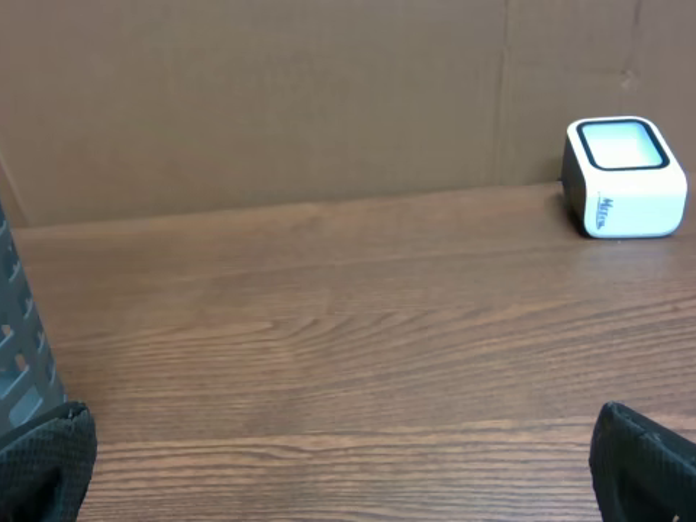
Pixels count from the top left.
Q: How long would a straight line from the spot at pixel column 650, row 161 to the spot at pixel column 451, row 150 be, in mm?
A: About 220 mm
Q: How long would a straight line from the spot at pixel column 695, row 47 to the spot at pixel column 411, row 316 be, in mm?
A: About 472 mm
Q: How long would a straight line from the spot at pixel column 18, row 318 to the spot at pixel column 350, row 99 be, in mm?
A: About 444 mm
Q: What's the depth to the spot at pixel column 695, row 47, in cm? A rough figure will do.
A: About 54 cm
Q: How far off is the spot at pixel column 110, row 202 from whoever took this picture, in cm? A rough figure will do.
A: About 65 cm
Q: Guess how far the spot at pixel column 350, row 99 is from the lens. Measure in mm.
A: About 576 mm
